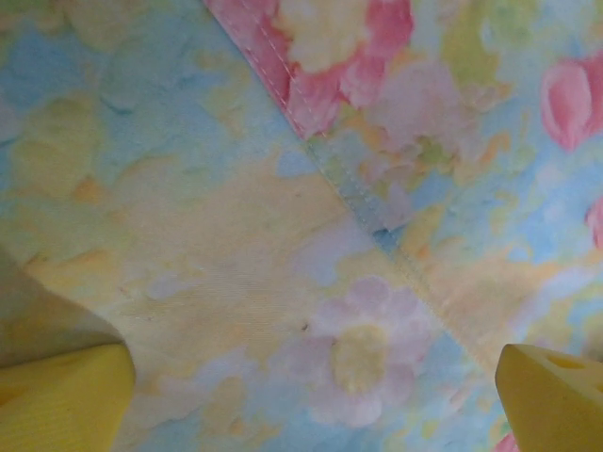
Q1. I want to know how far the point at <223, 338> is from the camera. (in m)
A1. 0.108

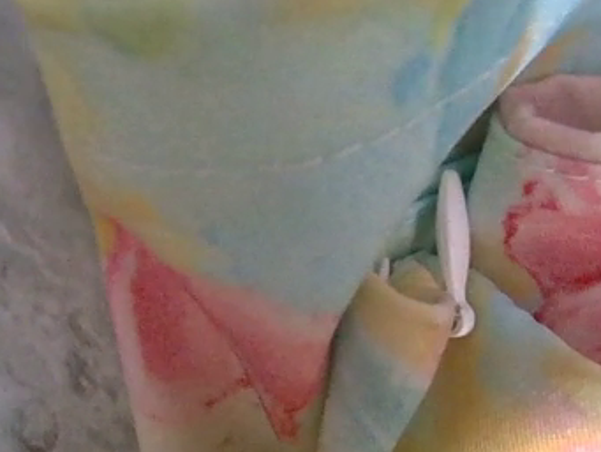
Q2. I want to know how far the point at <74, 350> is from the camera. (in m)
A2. 0.078

